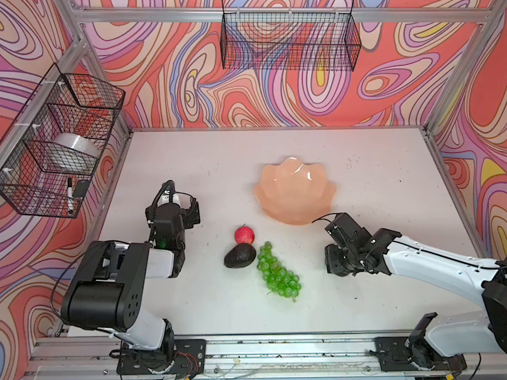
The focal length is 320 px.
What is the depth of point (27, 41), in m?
0.757
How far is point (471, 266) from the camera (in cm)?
49.2
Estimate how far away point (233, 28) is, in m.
0.985
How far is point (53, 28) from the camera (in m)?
0.856
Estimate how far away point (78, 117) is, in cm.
78.9
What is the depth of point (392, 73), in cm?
110.7
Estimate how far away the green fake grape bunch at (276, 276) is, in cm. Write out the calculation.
Endpoints: (257, 256), (296, 295)
Physical span ≈ 14.3 cm
Apparent span = √((296 - 257)² + (295 - 256)²) = 55 px
Distance from the camera = focal length × physical span / apparent span = 320 × 14.3 / 55 = 83.2 cm
